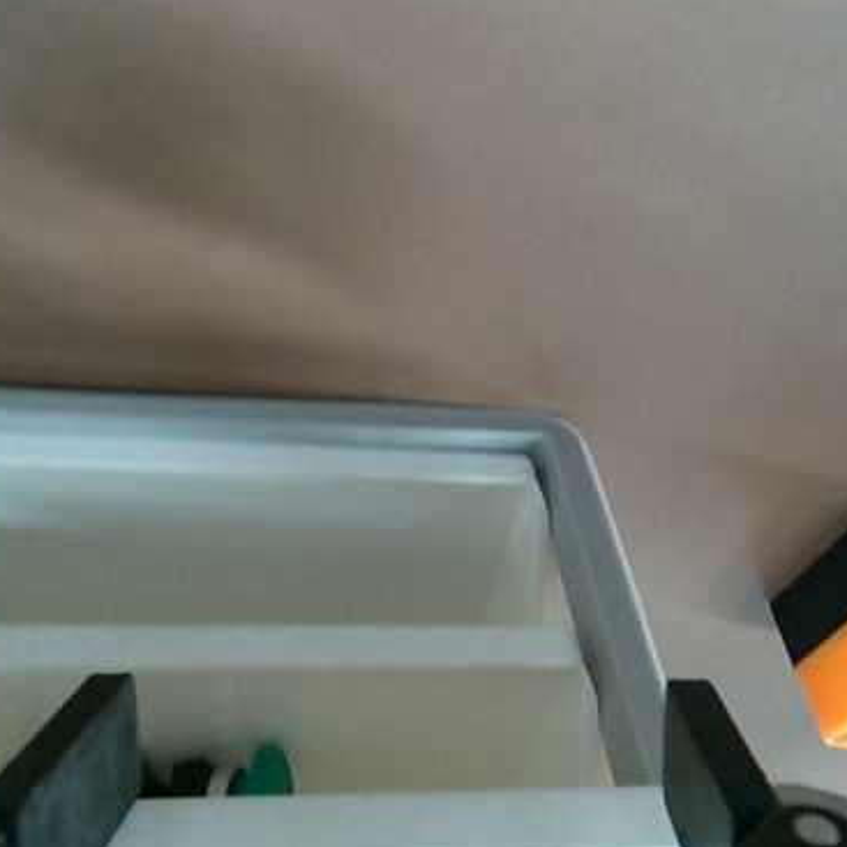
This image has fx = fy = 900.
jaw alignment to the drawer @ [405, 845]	0 cm to the right and 3 cm down
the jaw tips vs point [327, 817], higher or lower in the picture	higher
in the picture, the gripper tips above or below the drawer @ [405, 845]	above
